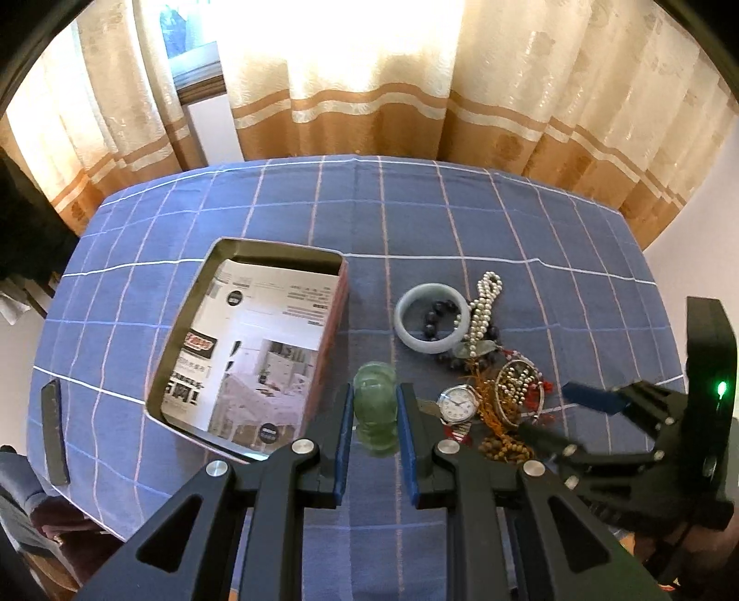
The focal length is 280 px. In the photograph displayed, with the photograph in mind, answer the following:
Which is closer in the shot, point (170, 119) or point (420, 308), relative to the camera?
point (420, 308)

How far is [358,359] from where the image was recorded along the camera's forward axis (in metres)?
0.262

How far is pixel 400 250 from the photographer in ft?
1.048

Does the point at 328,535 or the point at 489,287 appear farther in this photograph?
the point at 489,287

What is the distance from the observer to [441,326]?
279 millimetres

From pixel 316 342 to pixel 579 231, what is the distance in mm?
443

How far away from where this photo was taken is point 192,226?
0.327 m

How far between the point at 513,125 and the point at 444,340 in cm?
69.3

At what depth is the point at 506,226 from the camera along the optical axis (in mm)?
347

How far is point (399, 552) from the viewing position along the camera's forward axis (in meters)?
0.183

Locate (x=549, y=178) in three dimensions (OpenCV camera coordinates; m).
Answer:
(0.644, -0.508, 0.792)

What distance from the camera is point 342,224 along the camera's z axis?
0.333 m

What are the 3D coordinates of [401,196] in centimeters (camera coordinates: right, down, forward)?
(3.9, -16.5, 36.0)

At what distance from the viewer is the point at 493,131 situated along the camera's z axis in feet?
1.954

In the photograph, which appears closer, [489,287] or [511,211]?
[489,287]

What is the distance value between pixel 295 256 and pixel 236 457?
0.197m

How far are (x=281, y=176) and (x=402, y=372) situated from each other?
0.323m

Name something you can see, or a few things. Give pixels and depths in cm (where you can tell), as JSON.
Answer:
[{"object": "tin", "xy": [333, 296]}, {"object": "printed leaflet", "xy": [258, 351], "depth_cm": 26.0}]
